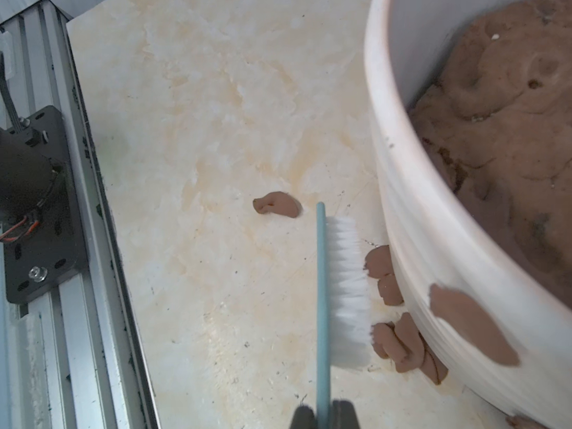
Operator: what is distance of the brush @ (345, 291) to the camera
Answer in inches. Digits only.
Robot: 4.4
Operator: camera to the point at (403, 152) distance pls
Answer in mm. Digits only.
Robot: 82
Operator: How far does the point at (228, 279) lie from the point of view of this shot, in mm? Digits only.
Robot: 271
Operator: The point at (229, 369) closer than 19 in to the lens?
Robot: Yes.
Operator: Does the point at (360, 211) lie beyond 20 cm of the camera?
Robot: Yes.
